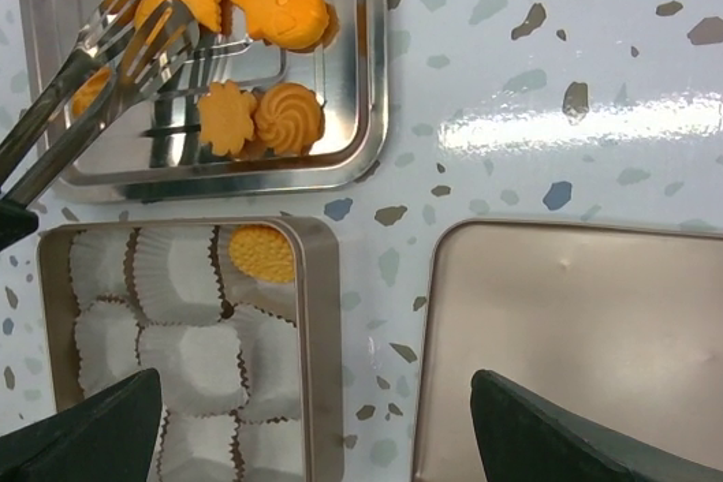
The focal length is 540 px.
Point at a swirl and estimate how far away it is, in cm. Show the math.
Pixel: (289, 112)
Edges: (288, 83), (288, 153)
Span in pixels = 153 - 83 = 70 px
Physical span ~ 3.9 cm
Depth = focal length * physical span / span in pixels = 540 * 3.9 / 70 = 30.1 cm
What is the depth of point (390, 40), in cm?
29.4
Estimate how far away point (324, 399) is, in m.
0.312
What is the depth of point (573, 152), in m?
0.271
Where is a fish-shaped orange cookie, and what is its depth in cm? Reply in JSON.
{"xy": [286, 12], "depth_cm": 29.4}
